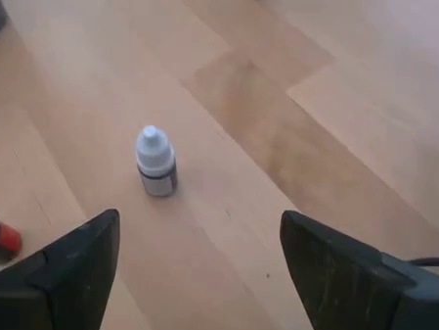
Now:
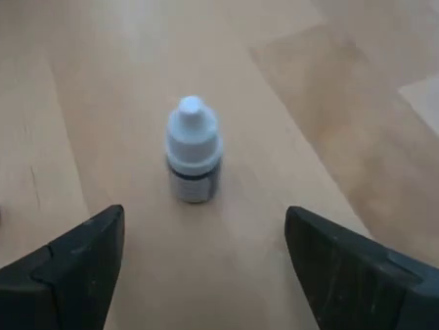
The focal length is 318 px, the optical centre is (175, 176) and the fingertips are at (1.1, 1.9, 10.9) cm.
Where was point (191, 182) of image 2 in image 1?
[158, 181]
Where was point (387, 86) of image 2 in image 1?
[279, 90]
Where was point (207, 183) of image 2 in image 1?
[170, 180]
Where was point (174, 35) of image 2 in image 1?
[120, 74]
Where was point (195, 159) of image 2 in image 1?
[158, 164]
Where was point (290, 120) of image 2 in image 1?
[218, 126]
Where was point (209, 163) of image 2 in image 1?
[168, 165]
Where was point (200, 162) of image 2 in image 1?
[162, 166]
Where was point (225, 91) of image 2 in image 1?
[167, 111]
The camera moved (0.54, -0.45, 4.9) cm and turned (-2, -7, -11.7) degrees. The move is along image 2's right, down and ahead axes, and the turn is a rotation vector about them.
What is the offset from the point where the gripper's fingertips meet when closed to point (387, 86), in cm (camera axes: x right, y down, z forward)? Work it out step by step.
Same point in image 1: (279, 90)
Lens distortion: small
Without the rotation = (279, 90) rotated by (2, 7, 11.7) degrees = (343, 102)
Shift in x = 343 - 387 = -44 px
Pixels from centre = 343 - 175 = 168 px
Depth = (focal length * move right - pixels from centre * move ahead) / shift = (318 * 0.54 - 168 * 4.9) / (-44) = (171.72 - 823.2) / (-44) = -651.48 / (-44) = 14.8 cm
Right of the camera = (x - centre x) * depth / focal length = (387 - 175) * 14.8 / 318 = 9.9 cm
Down from the camera = (y - centre y) * depth / focal length = (86 - 176) * 14.8 / 318 = -4.2 cm
From the fingertips = (right, down, depth) - fingertips = (9.9, -4.2, 14.8) - (1.1, 1.9, 10.9) = (8.8, -6.1, 3.9) cm
Between the fingers? no
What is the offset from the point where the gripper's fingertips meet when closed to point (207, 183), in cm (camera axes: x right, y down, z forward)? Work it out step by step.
Same point in image 1: (170, 180)
Lens distortion: small
Without the rotation = (170, 180) rotated by (2, 7, 11.7) degrees = (209, 172)
Shift in y = 172 - 183 = -11 px
Pixels from centre = 172 - 176 = -4 px
Depth = (focal length * move down - pixels from centre * move ahead) / shift = (318 * (-0.45) - (-4) * 4.9) / (-11) = (-143.1 - (-19.6)) / (-11) = -123.5 / (-11) = 11.2 cm
Right of the camera = (x - centre x) * depth / focal length = (207 - 175) * 11.2 / 318 = 1.1 cm
Down from the camera = (y - centre y) * depth / focal length = (183 - 176) * 11.2 / 318 = 0.2 cm
From the fingertips = (right, down, depth) - fingertips = (1.1, 0.2, 11.2) - (1.1, 1.9, 10.9) = (0.0, -1.7, 0.3) cm
Between the fingers? maybe
